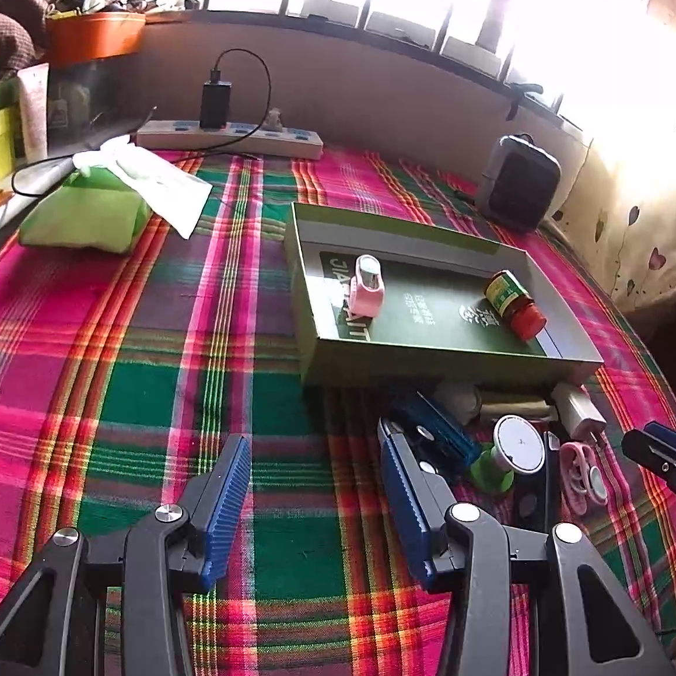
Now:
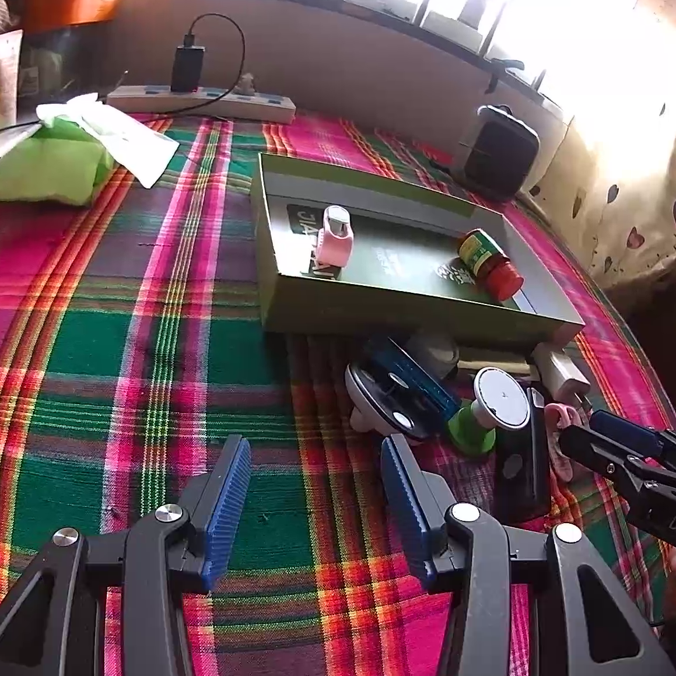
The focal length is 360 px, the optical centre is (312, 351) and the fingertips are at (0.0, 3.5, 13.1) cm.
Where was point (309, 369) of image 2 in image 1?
[344, 422]
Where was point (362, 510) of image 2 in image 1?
[390, 546]
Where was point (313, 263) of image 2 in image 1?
[346, 314]
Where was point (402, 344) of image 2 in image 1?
[429, 396]
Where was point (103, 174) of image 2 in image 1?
[141, 222]
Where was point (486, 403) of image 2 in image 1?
[504, 451]
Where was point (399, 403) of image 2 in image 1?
[426, 452]
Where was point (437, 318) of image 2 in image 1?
[462, 368]
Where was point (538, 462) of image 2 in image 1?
[550, 501]
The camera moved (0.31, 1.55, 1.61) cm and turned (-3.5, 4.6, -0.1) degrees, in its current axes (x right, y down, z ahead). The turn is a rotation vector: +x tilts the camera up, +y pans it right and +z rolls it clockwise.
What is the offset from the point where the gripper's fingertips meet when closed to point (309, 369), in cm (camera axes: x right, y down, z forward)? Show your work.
Match in image 1: (344, 422)
Lens distortion: small
Corrected for the turn = (344, 422) rotated by (3.5, -4.6, 0.1) degrees = (315, 399)
Parallax in y = 399 − 369 = 30 px
Pixels from centre = 399 − 351 = 48 px
Depth = (focal length × move down − pixels from centre × move ahead) ÷ parallax = (360 × 1.55 − 48 × 1.61) ÷ 30 = (558 − 77.28) ÷ 30 = 480.72 ÷ 30 = 16.0 cm
Right of the camera = (x − centre x) × depth ÷ focal length = (309 − 312) × 16.0 ÷ 360 = -0.1 cm
Down from the camera = (y − centre y) × depth ÷ focal length = (369 − 351) × 16.0 ÷ 360 = 0.8 cm
Offset = (right, down, depth) − fingertips = (-0.1, 0.8, 16.0) − (0.0, 3.5, 13.1) = (-0.1, -2.7, 2.9) cm
Between the fingers? no
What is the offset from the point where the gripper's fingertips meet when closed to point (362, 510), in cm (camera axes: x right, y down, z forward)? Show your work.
Match in image 1: (390, 546)
Lens distortion: too large to triangulate
Depth ≈ 13.1 cm
Right of the camera ≈ 1.9 cm
Down from the camera ≈ 6.2 cm
Offset = (right, down, depth) − fingertips = (1.9, 6.2, 13.1) − (0.0, 3.5, 13.1) = (1.9, 2.7, 0.0) cm
Between the fingers? no
